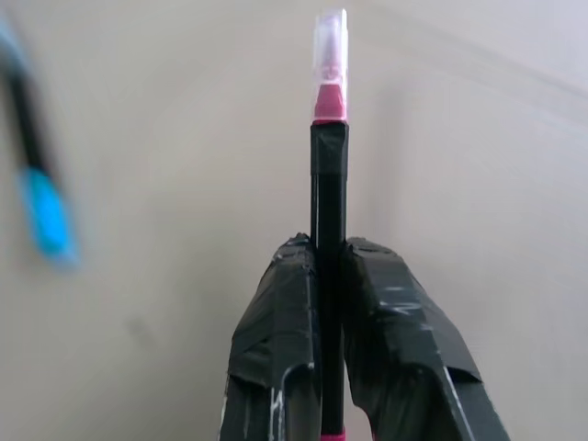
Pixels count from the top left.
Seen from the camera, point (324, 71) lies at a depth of 3.9 inches.
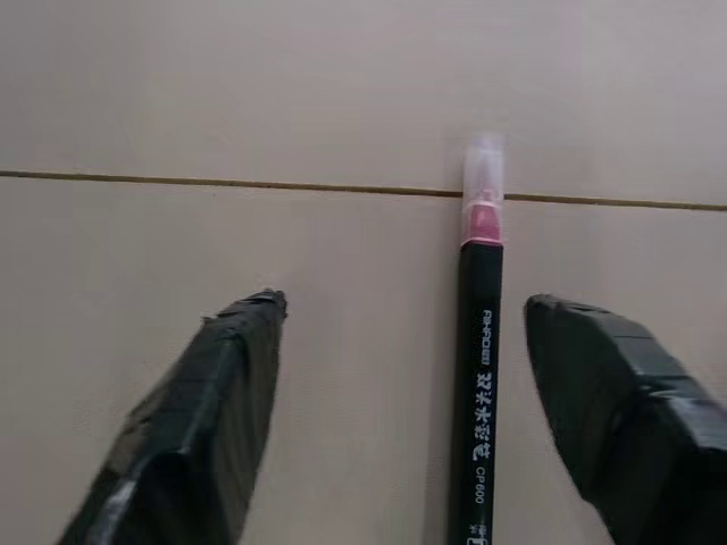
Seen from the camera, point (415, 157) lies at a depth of 6.3 inches.
